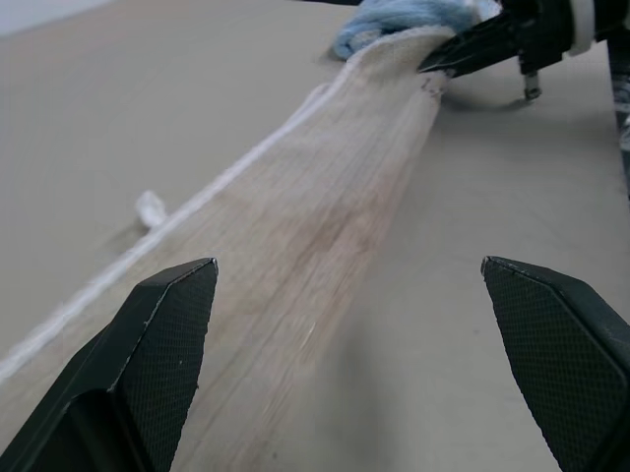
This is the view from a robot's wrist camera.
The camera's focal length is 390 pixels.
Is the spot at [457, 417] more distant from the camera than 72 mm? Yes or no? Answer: yes
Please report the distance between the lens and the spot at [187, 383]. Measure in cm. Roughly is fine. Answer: approximately 8 cm
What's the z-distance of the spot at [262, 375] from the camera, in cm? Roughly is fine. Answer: approximately 14 cm
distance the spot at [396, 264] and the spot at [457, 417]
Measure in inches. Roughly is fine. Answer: approximately 3 in
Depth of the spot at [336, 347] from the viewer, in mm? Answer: approximately 152 mm
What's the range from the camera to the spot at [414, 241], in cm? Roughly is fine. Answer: approximately 19 cm
